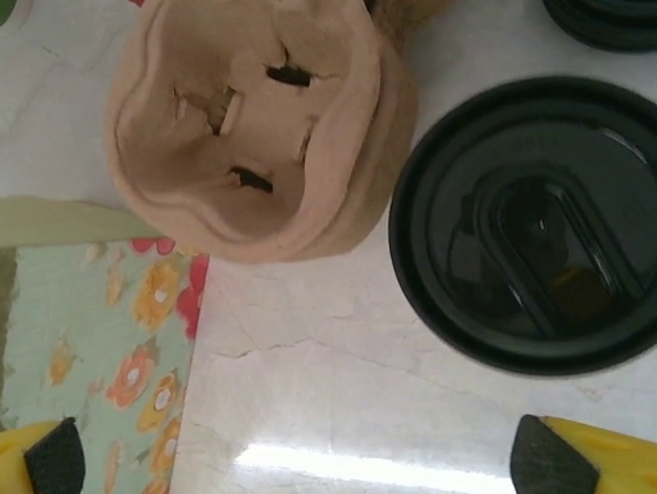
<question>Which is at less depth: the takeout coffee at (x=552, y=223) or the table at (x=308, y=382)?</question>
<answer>takeout coffee</answer>
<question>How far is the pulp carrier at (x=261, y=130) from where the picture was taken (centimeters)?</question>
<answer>22.8</answer>
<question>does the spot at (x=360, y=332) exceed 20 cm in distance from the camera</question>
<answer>Yes</answer>
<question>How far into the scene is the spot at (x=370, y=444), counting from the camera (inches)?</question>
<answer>11.5</answer>
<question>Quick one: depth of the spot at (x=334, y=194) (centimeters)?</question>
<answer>17.3</answer>
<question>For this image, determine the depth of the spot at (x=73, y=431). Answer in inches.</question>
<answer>3.5</answer>
